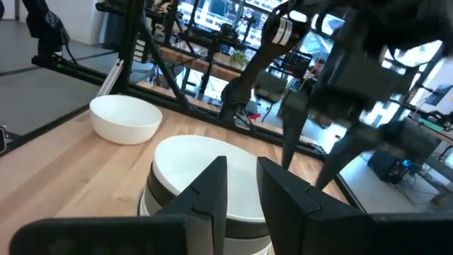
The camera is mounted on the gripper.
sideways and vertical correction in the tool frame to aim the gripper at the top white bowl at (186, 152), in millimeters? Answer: left: 51 mm and down: 55 mm
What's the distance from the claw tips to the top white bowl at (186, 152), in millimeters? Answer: 142 mm
